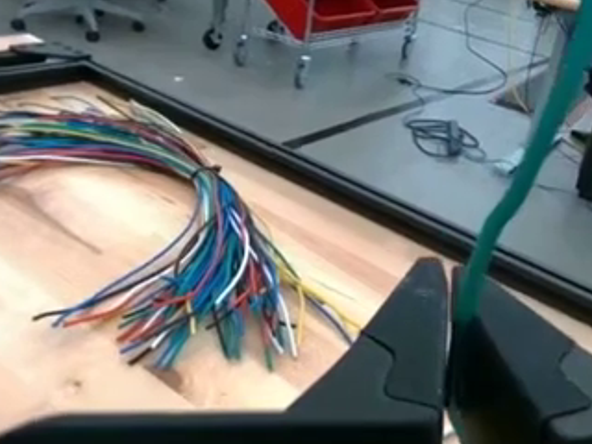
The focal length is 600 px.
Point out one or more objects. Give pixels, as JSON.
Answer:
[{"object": "teal wire", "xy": [478, 259]}]

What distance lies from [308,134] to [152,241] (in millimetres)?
2201

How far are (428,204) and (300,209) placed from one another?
1.721 m

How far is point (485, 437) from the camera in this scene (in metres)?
0.078

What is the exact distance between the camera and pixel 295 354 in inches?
13.90

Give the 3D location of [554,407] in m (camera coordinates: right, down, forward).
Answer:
(0.026, 0.019, 0.057)

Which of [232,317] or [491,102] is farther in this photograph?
[491,102]

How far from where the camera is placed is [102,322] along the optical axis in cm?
36.6

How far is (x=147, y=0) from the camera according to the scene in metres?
4.223

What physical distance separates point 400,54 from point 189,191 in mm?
3686

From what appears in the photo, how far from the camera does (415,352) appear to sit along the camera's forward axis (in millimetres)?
70

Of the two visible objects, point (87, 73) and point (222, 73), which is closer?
point (87, 73)

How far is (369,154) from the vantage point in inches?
97.53

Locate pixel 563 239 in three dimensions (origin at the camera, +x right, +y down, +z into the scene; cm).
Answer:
(94.9, 6.6, 201.8)

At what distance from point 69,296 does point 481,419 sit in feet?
1.127

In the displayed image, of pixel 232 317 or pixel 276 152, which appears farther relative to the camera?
pixel 276 152

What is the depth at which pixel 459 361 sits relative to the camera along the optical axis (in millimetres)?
88

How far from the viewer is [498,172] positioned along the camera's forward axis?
2468 millimetres
